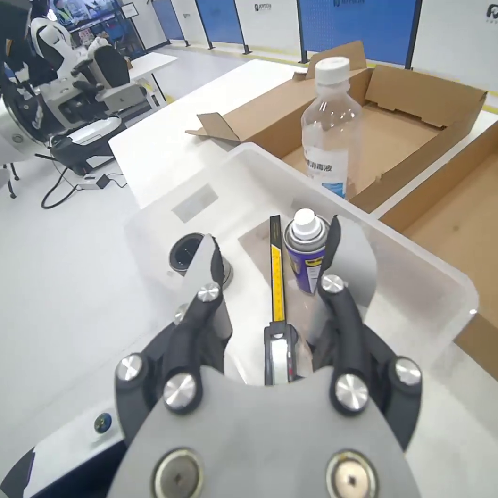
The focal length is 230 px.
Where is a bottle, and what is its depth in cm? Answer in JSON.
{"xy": [330, 123], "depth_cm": 21.6}
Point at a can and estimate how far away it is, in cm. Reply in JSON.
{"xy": [305, 234], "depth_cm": 18.4}
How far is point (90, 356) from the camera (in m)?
1.048
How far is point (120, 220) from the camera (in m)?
1.637
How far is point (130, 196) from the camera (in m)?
1.794
